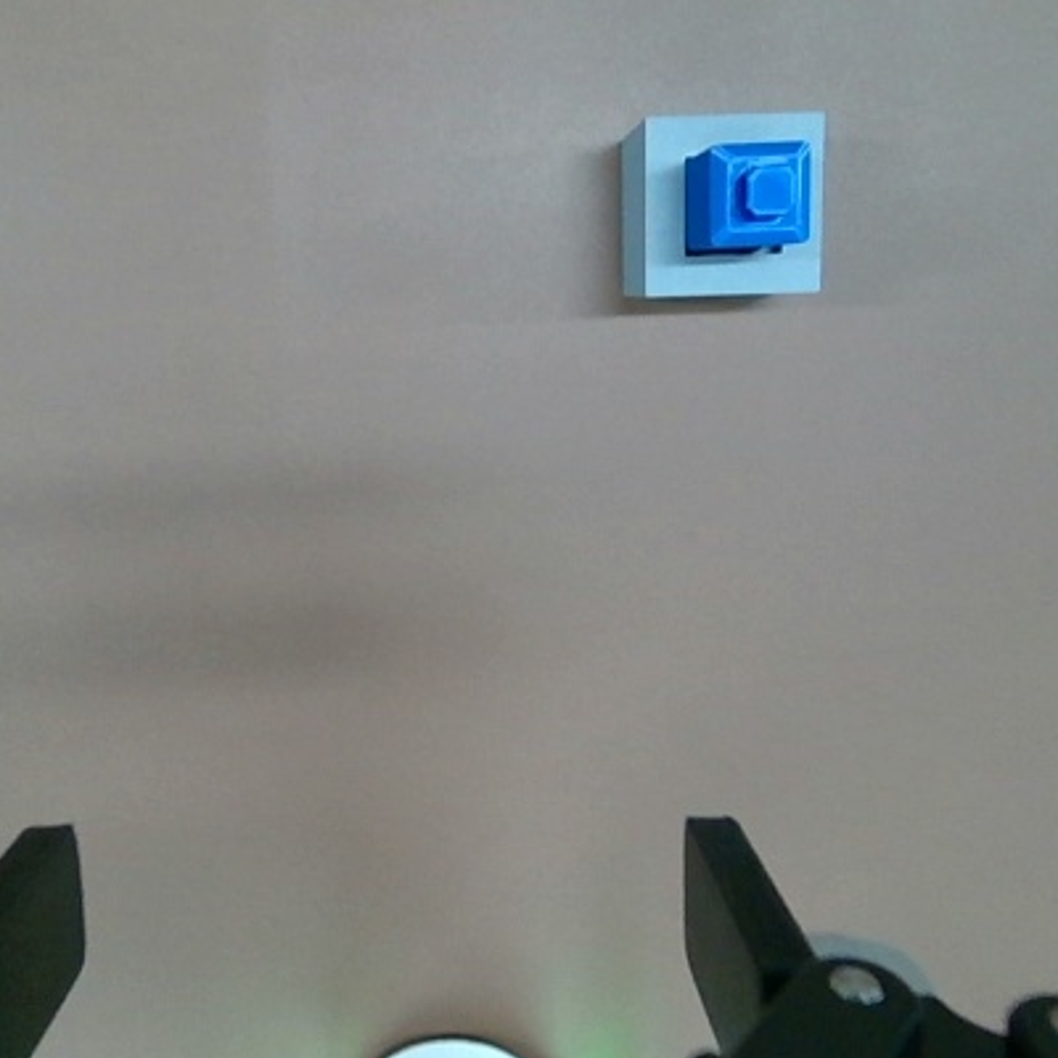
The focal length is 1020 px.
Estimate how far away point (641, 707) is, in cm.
64.6
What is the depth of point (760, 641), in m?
0.639
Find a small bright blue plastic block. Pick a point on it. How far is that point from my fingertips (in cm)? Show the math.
Where the fingertips would meet: at (392, 814), depth ~ 15.5 cm
Small bright blue plastic block: at (723, 191), depth ~ 49.3 cm
Forward = object depth - fingertip depth = 49.3 - 15.5 = 33.8 cm
Right of the fingertips ~ 13.9 cm
Down from the fingertips ~ -18.6 cm
Distance = sqrt(forward**2 + right**2 + down**2) = sqrt(33.8**2 + 13.9**2 + (-18.6)**2) = 41.0 cm
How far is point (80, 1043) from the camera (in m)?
0.683
